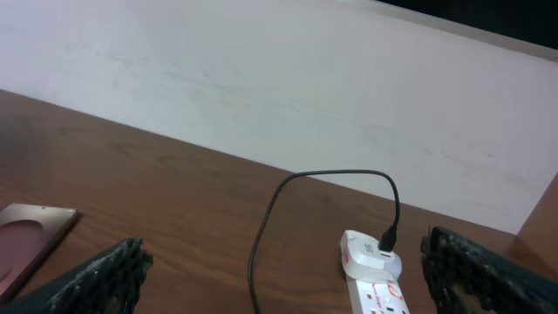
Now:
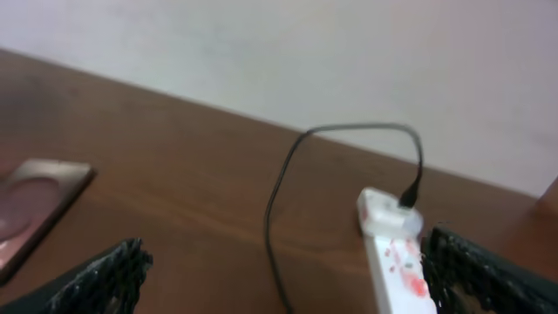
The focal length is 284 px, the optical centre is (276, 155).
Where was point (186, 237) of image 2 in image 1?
[169, 281]
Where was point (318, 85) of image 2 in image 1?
[303, 128]
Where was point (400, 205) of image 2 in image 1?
[380, 247]
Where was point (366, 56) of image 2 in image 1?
[347, 103]
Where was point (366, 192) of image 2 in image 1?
[348, 233]
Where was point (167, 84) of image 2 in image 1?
[158, 125]
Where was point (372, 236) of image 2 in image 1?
[355, 279]
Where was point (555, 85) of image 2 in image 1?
[517, 132]
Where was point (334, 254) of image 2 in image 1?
[317, 297]
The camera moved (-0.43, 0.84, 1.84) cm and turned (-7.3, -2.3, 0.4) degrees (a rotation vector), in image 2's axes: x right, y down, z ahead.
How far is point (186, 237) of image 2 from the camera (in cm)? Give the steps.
Same point in image 1: (169, 281)
Lens distortion: small
Without the rotation = (169, 281) rotated by (7.3, 2.3, -0.4) degrees = (187, 239)
Parallax in y = 239 − 237 = 2 px, too small to triangulate
Estimated depth ≈ 30.3 cm
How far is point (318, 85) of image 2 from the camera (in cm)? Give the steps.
Same point in image 1: (303, 128)
Lens distortion: small
Without the rotation = (303, 128) rotated by (7.3, 2.3, -0.4) degrees = (315, 90)
Parallax in y = 90 − 85 = 5 px, too small to triangulate
Estimated depth ≈ 58.2 cm
